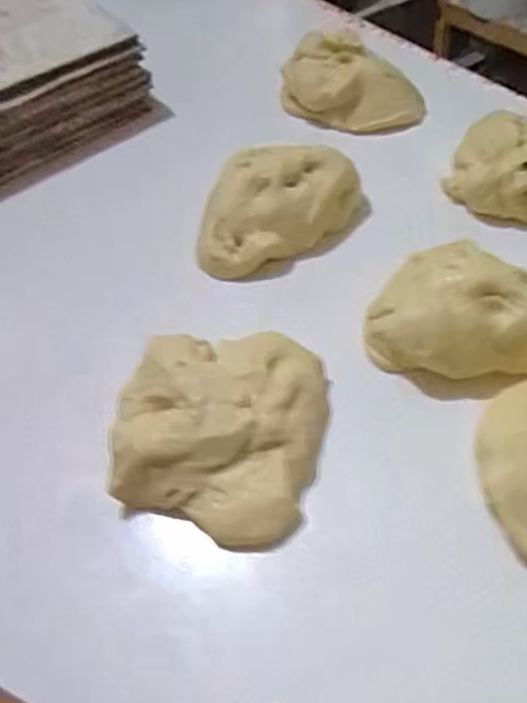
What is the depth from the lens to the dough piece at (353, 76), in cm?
94.0
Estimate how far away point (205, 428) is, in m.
0.574
